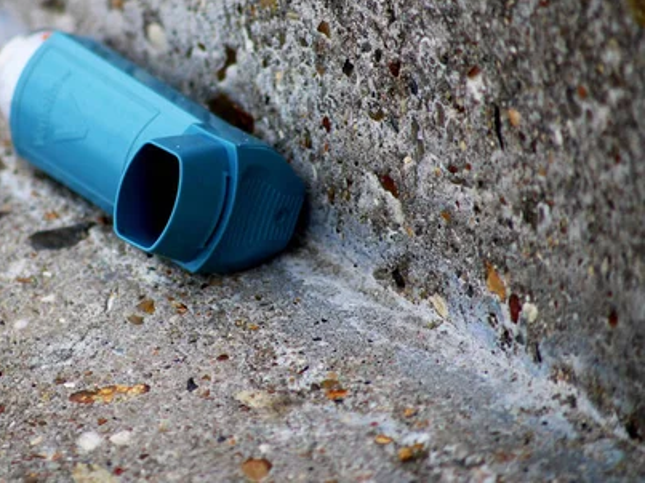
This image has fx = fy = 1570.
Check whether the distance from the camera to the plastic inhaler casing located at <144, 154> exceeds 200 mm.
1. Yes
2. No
1
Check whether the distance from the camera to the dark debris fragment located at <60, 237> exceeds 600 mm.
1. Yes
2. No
2
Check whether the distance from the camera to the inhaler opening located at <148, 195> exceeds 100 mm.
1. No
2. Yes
2
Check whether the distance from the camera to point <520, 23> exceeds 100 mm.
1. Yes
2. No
1
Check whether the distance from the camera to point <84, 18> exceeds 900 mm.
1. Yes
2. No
2
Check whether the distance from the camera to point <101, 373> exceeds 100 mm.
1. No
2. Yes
2
